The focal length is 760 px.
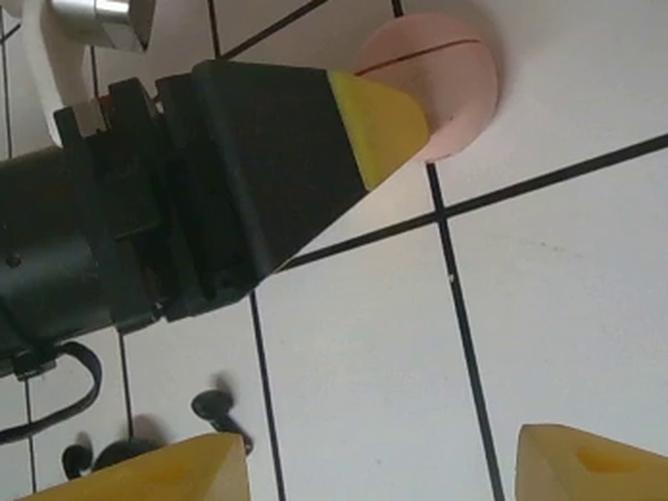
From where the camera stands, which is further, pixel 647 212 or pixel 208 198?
pixel 647 212

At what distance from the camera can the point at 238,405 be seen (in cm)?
33.0

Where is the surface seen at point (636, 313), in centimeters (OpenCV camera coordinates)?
(8.7, 1.8, 21.8)

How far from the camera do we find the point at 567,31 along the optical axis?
0.759 feet

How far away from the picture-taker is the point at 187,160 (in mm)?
191

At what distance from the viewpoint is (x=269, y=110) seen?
19.5 centimetres

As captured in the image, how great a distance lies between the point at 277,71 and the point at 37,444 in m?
0.313

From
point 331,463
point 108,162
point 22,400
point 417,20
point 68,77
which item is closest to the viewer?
point 108,162

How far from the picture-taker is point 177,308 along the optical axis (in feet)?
0.648

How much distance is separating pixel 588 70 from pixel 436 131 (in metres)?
0.051

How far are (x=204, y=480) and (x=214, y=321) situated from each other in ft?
0.872

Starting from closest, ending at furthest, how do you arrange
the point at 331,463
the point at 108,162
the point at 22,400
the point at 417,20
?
the point at 108,162 < the point at 417,20 < the point at 331,463 < the point at 22,400

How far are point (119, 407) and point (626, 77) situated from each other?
287 millimetres

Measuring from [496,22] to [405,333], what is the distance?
11.2 centimetres

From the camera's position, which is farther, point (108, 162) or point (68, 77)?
point (68, 77)

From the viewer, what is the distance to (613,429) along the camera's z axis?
8.75 inches

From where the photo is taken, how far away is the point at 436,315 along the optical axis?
26.4 centimetres

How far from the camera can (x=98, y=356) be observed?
402 millimetres

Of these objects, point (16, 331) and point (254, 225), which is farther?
point (16, 331)

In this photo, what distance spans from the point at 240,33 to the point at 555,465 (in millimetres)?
289

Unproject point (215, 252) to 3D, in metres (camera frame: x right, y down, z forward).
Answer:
(-0.029, 0.000, 0.192)

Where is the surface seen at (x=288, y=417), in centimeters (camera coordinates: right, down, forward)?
(-1.8, 6.6, 31.0)

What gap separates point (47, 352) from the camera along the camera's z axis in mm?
224
